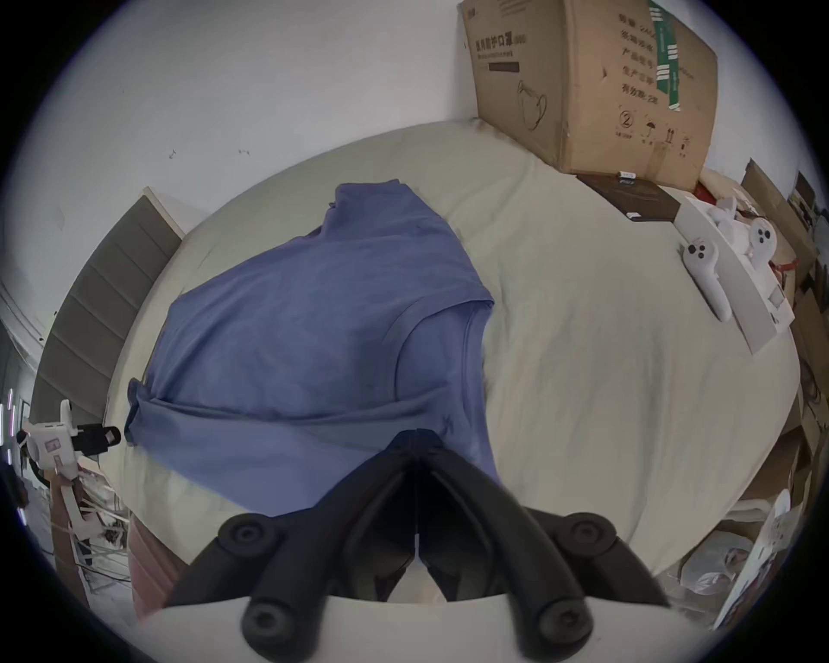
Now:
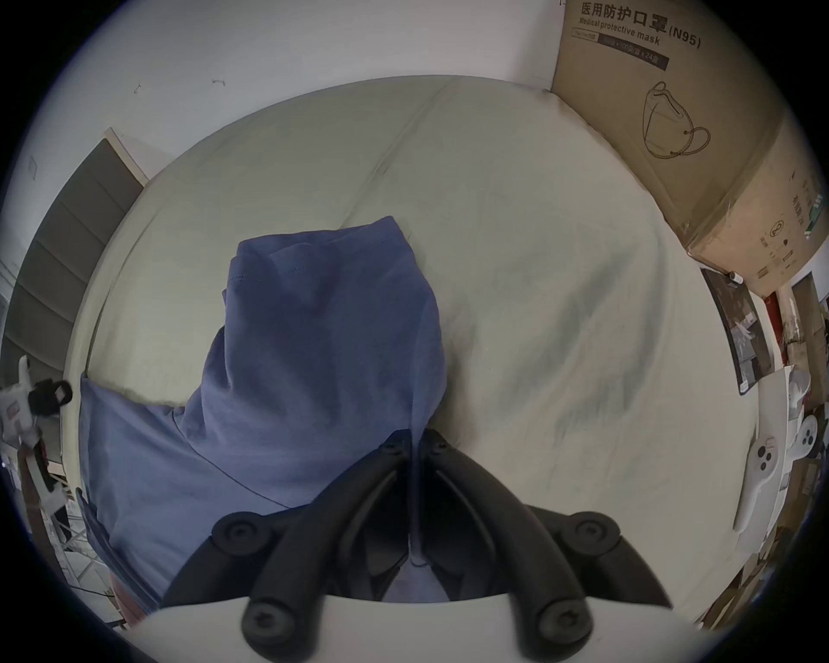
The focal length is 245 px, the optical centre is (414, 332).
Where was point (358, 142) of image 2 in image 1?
[362, 175]
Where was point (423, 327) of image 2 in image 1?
[400, 214]
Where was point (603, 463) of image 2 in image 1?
[490, 235]
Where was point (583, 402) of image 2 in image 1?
[471, 220]
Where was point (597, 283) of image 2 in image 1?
[477, 191]
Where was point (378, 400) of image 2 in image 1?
[386, 233]
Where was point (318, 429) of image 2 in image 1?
[364, 244]
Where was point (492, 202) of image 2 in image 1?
[427, 181]
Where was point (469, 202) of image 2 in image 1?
[417, 184]
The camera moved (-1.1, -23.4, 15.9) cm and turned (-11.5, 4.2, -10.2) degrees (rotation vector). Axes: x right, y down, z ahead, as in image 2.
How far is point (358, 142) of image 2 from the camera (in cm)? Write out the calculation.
Match in image 1: (362, 175)
Lens distortion: too large to triangulate
Estimated depth ≈ 22.6 cm
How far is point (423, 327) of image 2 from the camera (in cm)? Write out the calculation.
Match in image 1: (400, 214)
Lens distortion: too large to triangulate
Estimated depth ≈ 13.1 cm
